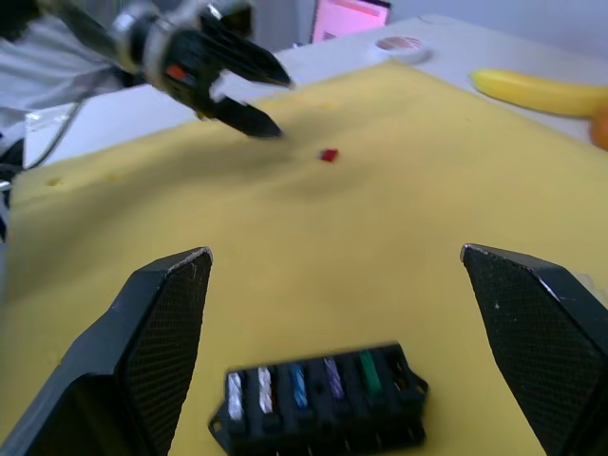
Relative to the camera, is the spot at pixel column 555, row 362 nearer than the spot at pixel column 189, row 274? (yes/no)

Yes

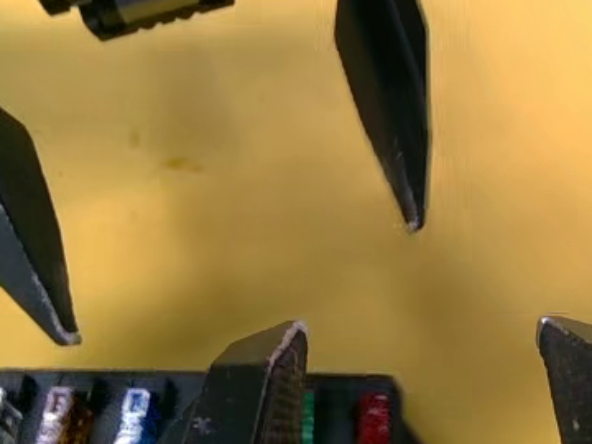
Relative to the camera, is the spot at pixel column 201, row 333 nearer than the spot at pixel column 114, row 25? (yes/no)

No

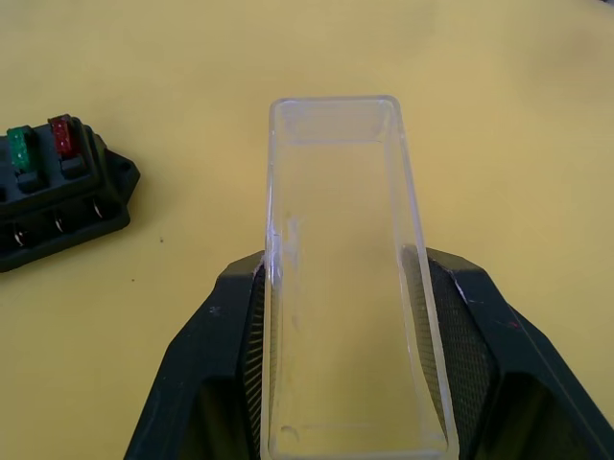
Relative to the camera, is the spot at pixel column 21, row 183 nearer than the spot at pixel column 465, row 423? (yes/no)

No

